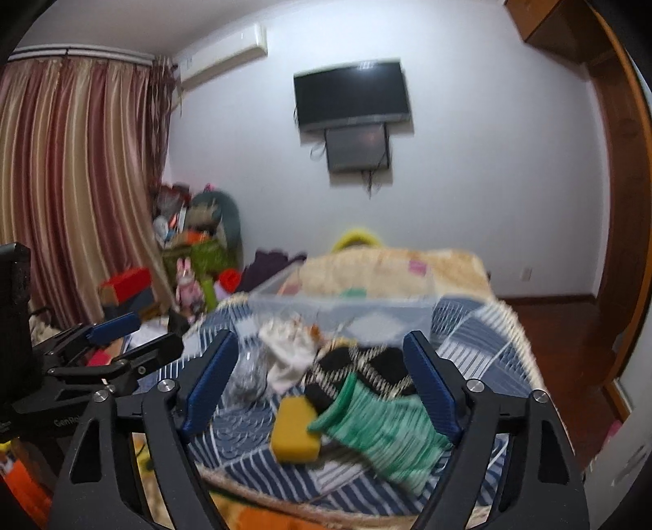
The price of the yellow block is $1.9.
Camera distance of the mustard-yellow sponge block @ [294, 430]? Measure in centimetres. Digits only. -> 17
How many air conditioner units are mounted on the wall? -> One
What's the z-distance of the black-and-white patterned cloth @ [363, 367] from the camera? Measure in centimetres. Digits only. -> 22
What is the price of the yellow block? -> The yellow block's price is $1.9.
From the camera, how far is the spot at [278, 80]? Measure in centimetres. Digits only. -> 140
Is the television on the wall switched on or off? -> The television appears to be switched off, as its screen is dark.
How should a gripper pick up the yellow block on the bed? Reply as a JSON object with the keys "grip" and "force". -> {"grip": "close the jaws on two opposite sides of the block", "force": "gentle, in case it is soft and squashes"}
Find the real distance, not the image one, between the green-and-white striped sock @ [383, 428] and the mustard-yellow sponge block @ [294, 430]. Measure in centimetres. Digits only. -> 7
